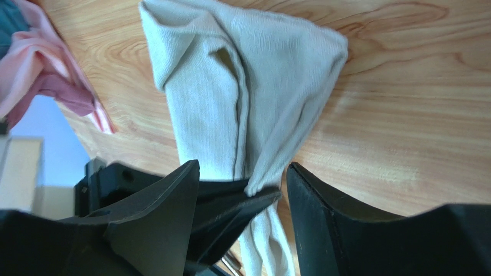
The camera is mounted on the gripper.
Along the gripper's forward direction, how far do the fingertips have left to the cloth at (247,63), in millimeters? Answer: 58 mm
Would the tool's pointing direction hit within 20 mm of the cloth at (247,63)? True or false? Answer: false
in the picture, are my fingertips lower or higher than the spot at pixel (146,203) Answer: higher
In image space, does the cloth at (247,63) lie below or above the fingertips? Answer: above
